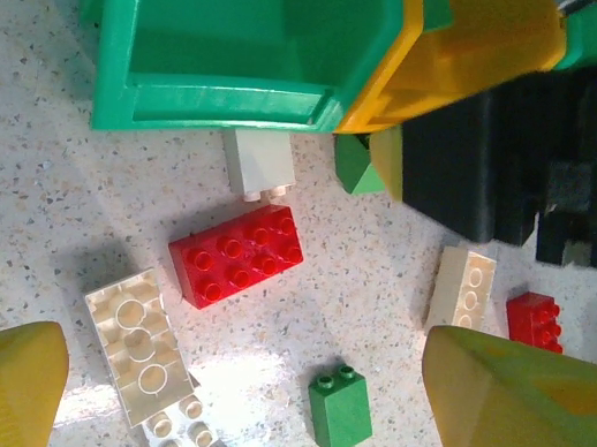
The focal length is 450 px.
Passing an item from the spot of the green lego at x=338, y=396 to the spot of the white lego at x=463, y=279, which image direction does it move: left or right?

right

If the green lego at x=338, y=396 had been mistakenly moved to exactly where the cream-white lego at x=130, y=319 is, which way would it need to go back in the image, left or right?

right

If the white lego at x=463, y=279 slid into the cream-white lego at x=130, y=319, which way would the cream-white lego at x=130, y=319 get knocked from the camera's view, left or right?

left

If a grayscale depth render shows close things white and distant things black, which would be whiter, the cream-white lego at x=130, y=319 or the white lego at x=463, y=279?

the cream-white lego

